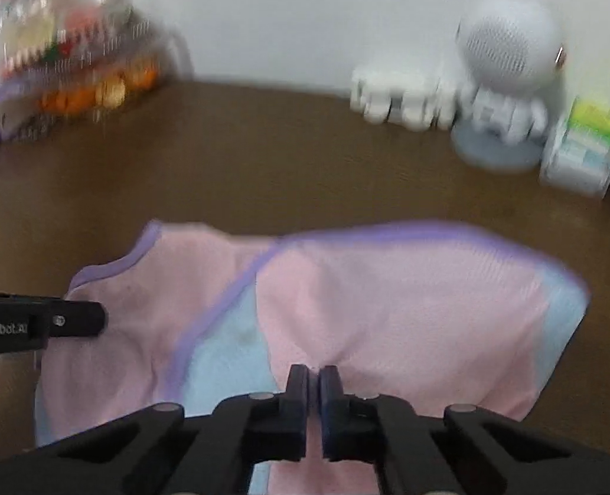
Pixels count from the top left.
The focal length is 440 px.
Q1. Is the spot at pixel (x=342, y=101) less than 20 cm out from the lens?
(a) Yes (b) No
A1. (b)

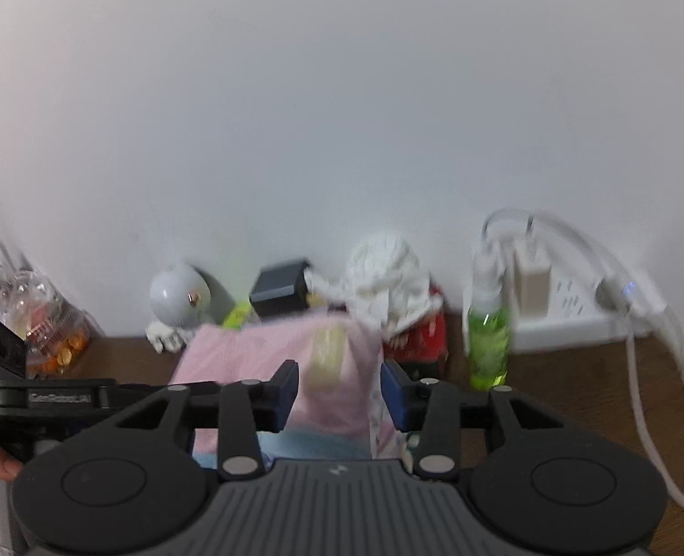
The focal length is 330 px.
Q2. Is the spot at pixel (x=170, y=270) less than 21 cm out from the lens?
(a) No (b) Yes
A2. (a)

